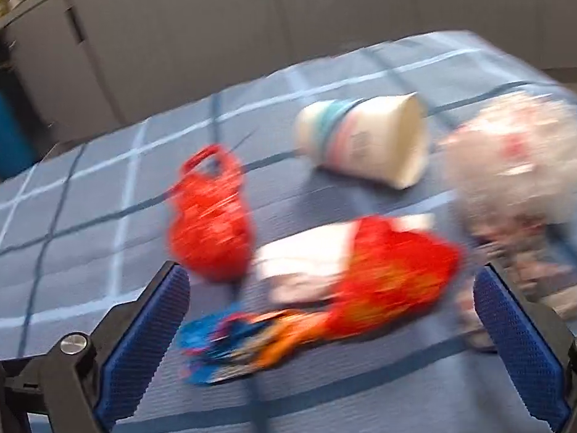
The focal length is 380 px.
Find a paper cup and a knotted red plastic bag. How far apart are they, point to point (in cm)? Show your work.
Paper cup: at (376, 138), depth ≈ 25.4 cm
Knotted red plastic bag: at (211, 235), depth ≈ 22.2 cm
Offset in the image plane ≈ 12.0 cm
Depth offset = 25.4 − 22.2 = 3.2 cm
Total distance = √(offset in the image plane² + depth offset²) = √(12.0² + 3.2²) = 12.4 cm
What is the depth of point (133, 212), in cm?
32.2
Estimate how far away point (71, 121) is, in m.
1.468
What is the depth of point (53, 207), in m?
0.358
